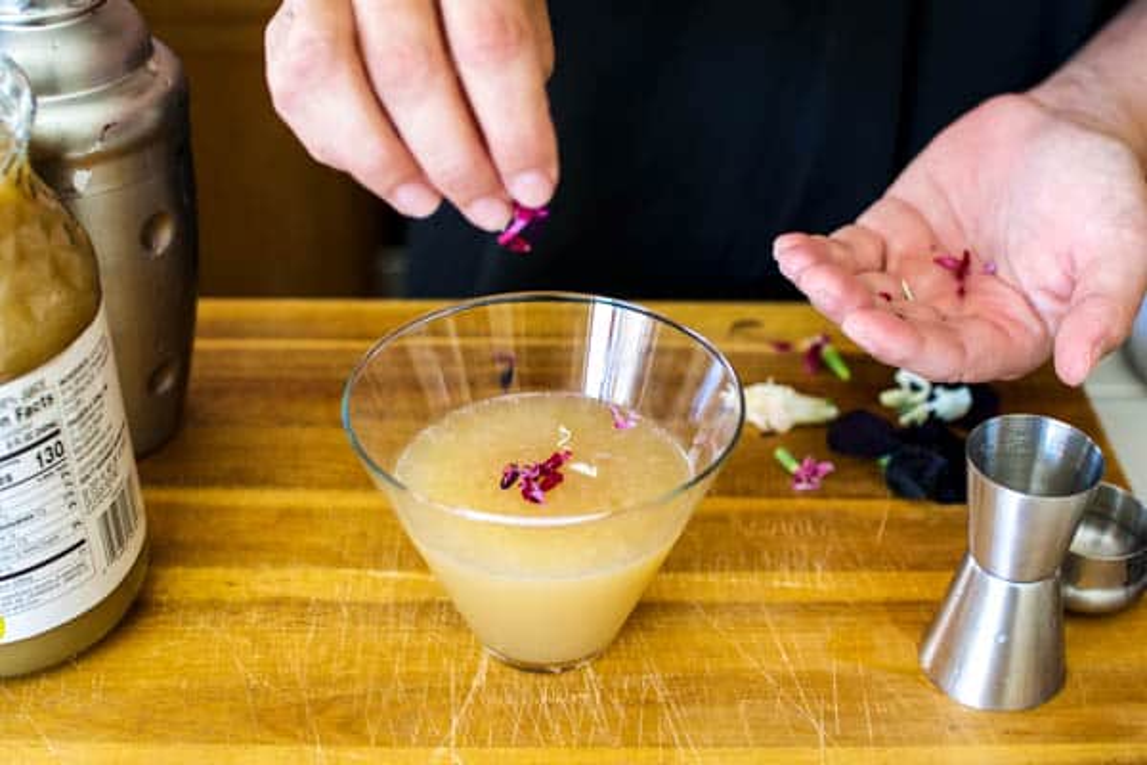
how wide would u say the pale cocktail drink is
Measure in cm. No need to be exact. Number only.
Answer:
8
How much does the glass rim at [540, 299] measure along its longest side? Measure in cm. No need to be exact. Number only.
Answer:
11
How far are the pale cocktail drink at [553, 532] and the glass rim at [540, 299] from each other? Measure in cm. No need to be exact. Number only.
Answer:
11
Give an estimate of the distance between the small jigger cup at [1012, 565] and the glass base at [543, 666]. Measure in cm. No need to be exact. Number only.
Answer:
13
